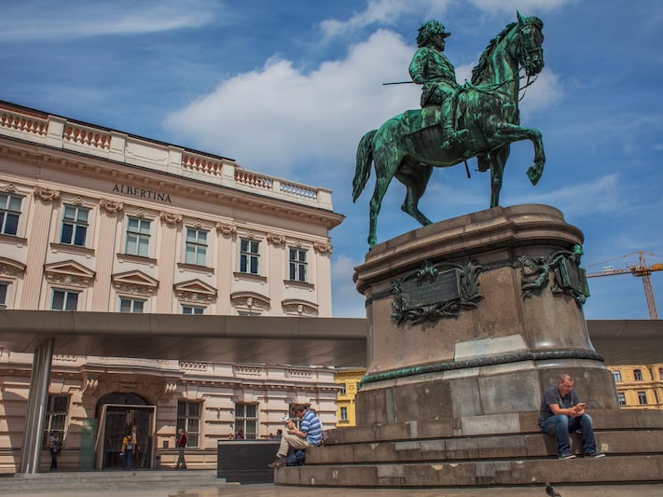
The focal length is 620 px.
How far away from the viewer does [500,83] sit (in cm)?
999

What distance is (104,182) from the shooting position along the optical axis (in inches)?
1150

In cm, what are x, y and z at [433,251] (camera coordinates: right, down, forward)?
(148, 4, 906)

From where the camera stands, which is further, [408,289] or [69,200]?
[69,200]

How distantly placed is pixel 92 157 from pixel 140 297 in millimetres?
6916

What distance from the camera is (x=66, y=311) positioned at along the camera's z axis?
17.2m

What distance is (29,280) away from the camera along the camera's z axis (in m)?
26.0

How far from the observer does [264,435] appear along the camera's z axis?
3058 cm

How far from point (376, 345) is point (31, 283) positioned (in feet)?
69.4

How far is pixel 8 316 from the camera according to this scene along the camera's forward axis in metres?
16.8

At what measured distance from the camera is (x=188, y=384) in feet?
94.6

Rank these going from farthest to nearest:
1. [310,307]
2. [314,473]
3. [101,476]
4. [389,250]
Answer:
1. [310,307]
2. [101,476]
3. [389,250]
4. [314,473]

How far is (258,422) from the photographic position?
30696 mm

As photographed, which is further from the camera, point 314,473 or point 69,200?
point 69,200

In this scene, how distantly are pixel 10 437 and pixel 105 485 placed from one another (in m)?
9.96

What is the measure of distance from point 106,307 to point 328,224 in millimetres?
13557

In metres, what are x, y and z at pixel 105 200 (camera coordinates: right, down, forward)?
(-10.64, -2.29, 28.92)

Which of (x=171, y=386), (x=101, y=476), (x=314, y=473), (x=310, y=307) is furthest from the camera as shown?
(x=310, y=307)

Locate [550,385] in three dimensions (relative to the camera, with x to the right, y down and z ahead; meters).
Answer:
(2.58, 1.62, 7.36)

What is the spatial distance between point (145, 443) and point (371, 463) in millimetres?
22178

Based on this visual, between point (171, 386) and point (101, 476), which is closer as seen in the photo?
point (101, 476)

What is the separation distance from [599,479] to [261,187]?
29600mm

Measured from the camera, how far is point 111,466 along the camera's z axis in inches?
1019
